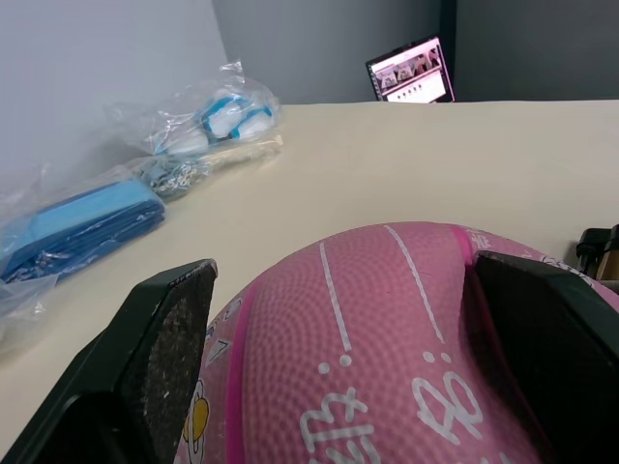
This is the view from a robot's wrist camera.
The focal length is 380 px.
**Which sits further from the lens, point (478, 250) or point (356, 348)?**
point (478, 250)

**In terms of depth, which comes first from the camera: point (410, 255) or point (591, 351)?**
point (591, 351)

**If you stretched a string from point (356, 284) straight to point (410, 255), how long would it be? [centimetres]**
about 1.9 cm

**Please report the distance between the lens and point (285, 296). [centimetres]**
about 9.4 cm

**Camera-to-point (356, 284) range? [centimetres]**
about 8.8 cm

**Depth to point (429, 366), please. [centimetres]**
about 7.3 cm

